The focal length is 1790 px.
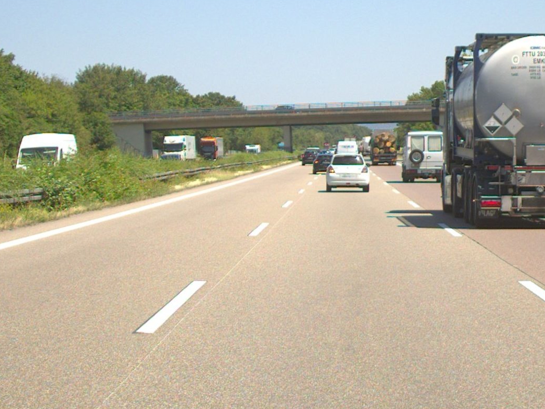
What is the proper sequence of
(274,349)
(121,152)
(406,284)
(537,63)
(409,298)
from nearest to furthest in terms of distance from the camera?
(274,349) → (409,298) → (406,284) → (537,63) → (121,152)

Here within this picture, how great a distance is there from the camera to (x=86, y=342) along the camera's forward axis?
47.0ft

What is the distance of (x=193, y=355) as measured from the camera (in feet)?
44.0

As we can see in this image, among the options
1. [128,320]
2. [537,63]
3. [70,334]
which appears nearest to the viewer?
[70,334]

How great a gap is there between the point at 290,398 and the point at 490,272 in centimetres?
1155

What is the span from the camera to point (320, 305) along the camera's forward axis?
1774 centimetres

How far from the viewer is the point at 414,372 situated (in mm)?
12478

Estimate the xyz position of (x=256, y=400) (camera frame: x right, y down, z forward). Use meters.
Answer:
(-0.10, 1.20, 11.04)

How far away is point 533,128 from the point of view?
34343mm

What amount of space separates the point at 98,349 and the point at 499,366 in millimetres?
3126

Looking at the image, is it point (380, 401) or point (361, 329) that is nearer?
point (380, 401)

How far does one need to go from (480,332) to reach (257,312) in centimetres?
268

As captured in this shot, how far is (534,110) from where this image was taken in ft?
112

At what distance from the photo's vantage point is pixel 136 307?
17.4 meters

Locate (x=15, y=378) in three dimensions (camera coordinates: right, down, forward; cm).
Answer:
(-169, 114, 1195)

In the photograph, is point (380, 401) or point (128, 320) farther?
point (128, 320)

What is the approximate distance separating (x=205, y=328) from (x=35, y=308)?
2.54m

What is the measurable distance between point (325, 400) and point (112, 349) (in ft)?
9.99

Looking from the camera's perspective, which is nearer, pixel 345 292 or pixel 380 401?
pixel 380 401

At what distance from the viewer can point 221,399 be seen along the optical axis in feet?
36.3

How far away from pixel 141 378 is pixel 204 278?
897 cm

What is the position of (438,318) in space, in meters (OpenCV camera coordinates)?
(1.52, 1.02, 16.30)

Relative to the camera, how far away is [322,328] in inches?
607
